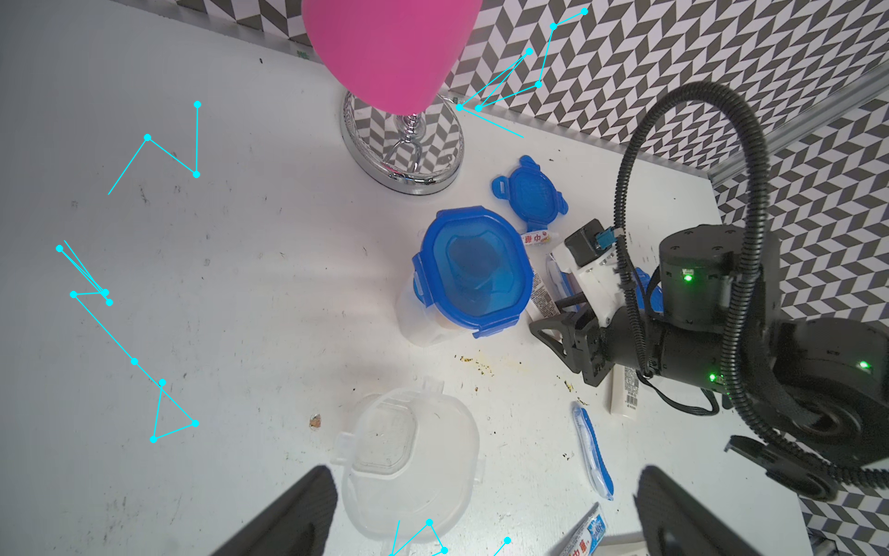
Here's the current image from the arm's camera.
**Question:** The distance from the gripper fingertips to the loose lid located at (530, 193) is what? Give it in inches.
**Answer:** approx. 16.4 inches

